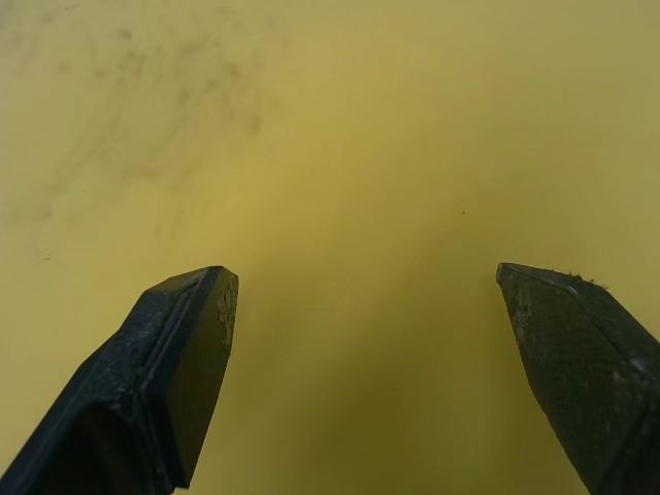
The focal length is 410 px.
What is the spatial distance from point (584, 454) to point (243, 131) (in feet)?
0.42

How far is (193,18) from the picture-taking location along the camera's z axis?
168 millimetres

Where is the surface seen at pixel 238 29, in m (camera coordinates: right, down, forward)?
(-0.037, -0.088, 0.161)

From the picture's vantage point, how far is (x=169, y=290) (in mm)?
78

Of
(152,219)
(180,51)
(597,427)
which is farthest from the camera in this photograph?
(180,51)

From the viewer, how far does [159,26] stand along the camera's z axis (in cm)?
16.9

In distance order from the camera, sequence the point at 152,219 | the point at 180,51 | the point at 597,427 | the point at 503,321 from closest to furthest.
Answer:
the point at 597,427, the point at 503,321, the point at 152,219, the point at 180,51

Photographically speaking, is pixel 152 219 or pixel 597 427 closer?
pixel 597 427

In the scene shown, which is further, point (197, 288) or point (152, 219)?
point (152, 219)

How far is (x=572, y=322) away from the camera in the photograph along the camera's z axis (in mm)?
72

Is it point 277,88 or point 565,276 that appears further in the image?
point 277,88

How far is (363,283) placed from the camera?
0.10 m

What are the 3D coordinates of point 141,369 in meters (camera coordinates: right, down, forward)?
(-0.028, 0.018, 0.060)

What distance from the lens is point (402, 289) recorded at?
0.10 m

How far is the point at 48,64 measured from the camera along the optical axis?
17.2 cm

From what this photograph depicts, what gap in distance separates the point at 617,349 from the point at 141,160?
0.482ft

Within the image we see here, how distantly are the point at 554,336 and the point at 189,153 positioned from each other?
12.4 cm

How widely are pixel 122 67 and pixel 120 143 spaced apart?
39mm

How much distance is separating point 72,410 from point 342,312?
60 mm

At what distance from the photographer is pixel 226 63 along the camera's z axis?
156 millimetres

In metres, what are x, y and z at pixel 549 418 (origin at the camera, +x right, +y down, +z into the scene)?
(0.043, 0.033, 0.079)

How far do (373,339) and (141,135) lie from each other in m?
0.12

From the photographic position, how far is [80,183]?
0.477ft
